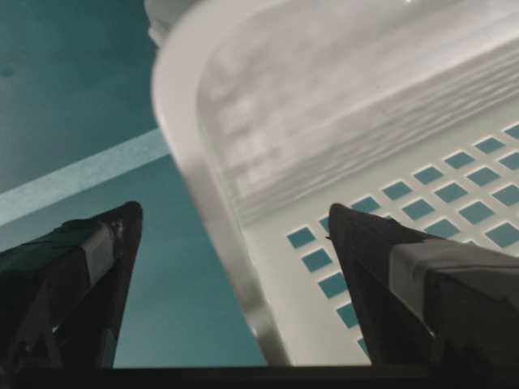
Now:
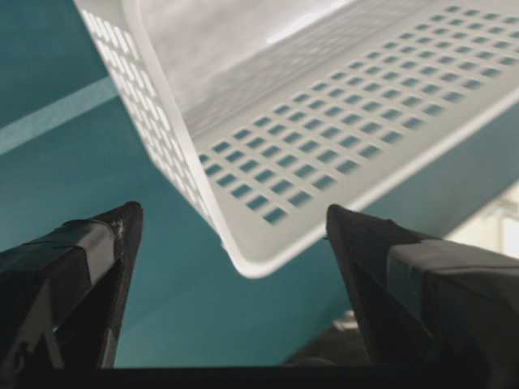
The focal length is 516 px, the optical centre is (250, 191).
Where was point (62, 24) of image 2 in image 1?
[130, 43]
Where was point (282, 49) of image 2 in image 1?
[442, 84]
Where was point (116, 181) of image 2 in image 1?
[189, 246]
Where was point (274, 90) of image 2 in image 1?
[422, 140]
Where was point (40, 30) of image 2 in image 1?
[98, 50]
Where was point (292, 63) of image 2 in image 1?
[453, 103]
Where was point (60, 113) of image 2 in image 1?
[120, 160]
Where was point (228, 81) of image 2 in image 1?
[357, 126]
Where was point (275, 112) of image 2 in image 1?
[420, 177]
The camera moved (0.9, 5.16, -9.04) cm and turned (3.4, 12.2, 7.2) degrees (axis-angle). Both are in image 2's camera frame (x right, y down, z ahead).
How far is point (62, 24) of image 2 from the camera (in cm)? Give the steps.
Same point in image 1: (130, 43)
Lens distortion: small
With the camera's turn undone = (130, 43) rotated by (-3.4, -12.2, -7.2) degrees = (-8, 90)
Shift in x = -8 - 62 = -70 px
Pixels from centre = -8 - 250 = -258 px
Depth = (focal length · move right - pixels from centre · move ahead) / shift = (516 · 0.9 - (-258) · (-9.04)) / (-70) = (464.4 - 2332.32) / (-70) = -1867.92 / (-70) = 26.7 cm
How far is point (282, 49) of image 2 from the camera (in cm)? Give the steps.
Same point in image 1: (442, 84)
Lens distortion: small
With the camera's turn undone = (442, 84) rotated by (-3.4, -12.2, -7.2) degrees = (311, 105)
Shift in y = 105 - 49 = 56 px
Pixels from centre = 105 - 191 = -86 px
Depth = (focal length · move down - pixels from centre · move ahead) / shift = (516 · 5.16 - (-86) · (-9.04)) / 56 = (2662.56 - 777.44) / 56 = 1885.12 / 56 = 33.7 cm
